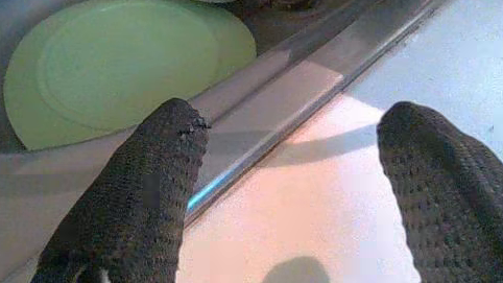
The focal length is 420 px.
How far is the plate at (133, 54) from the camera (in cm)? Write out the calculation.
True size ~ 21.6 cm
Edges: (4, 102), (236, 17)
Size in pixels = sqrt((236 - 4)**2 + (102 - 17)**2) = 247 px
Distance from the camera = focal length * true size / size in pixels = 420 * 21.6 / 247 = 36.7 cm
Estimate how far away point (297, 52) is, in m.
0.168
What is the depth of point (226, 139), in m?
0.144
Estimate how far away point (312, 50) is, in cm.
16.8
